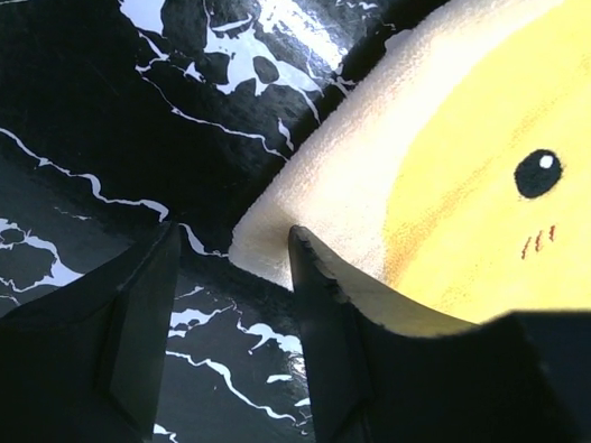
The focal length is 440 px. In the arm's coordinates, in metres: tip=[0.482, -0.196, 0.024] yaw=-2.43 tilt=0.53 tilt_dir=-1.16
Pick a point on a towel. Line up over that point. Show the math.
Towel: pixel (448, 178)
Where the gripper would land: (231, 228)
Gap right in the image ≈ 0.076 m
Gap up in the image ≈ 0.016 m
Image right, in the arm's axes = (cos(yaw), sin(yaw)) = (cos(-2.43), sin(-2.43)) = (-0.757, -0.653)
Image up, in the arm's axes = (-sin(yaw), cos(yaw)) = (0.653, -0.757)
Move = gap right × image right + gap up × image up = 0.076 × (-0.757, -0.653) + 0.016 × (0.653, -0.757) = (-0.047, -0.062) m
Target = tip + move = (0.482, -0.196) + (-0.047, -0.062) = (0.435, -0.258) m
Length of the move = √((-0.047)² + (-0.062)²) = 0.078 m
Lined up already (within 0.02 m)? 0.078 ≥ 0.02, so no
